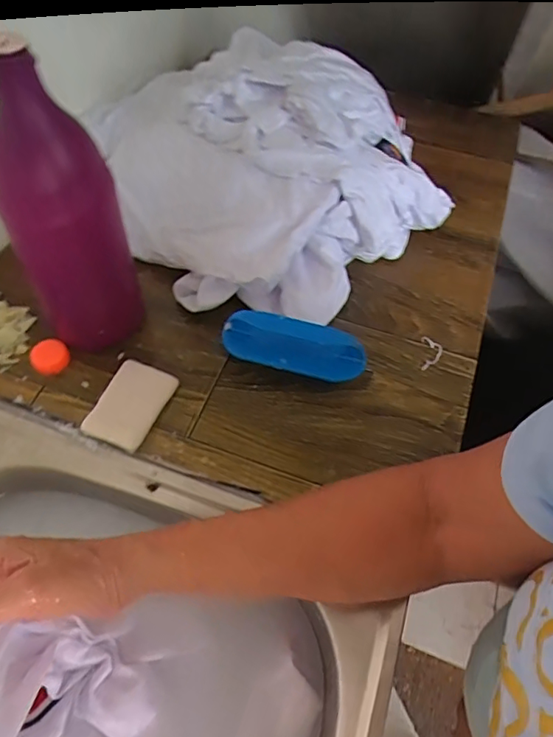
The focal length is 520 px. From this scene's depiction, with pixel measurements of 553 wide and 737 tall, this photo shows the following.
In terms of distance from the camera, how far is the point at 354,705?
33.8cm

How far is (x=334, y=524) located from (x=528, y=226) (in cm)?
86.1

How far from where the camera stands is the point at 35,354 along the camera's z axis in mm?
462

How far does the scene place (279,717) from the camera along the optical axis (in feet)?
1.168

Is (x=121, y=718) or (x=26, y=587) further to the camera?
(x=121, y=718)

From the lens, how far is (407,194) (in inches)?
20.53

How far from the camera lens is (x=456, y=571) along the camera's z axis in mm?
337

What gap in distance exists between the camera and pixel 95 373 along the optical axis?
464 millimetres

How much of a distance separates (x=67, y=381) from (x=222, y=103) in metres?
0.317

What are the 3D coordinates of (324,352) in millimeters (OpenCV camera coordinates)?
(41, -14, 441)

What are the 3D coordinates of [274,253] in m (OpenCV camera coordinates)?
(-0.002, -0.105, 0.470)

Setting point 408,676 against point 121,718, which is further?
point 408,676

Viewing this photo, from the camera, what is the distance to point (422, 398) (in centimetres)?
46.9

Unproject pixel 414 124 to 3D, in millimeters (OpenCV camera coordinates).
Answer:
(205, -362, 769)

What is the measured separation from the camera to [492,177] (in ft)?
2.185

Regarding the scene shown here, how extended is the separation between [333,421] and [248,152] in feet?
0.879

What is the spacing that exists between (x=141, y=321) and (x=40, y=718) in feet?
1.050

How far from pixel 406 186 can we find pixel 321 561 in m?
0.370

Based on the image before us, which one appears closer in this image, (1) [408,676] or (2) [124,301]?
(2) [124,301]

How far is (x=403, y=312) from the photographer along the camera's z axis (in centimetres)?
52.4

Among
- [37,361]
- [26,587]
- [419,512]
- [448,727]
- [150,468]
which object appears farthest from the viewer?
[448,727]

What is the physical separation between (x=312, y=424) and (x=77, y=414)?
200 millimetres

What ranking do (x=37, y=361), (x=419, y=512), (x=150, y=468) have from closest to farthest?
1. (x=419, y=512)
2. (x=150, y=468)
3. (x=37, y=361)
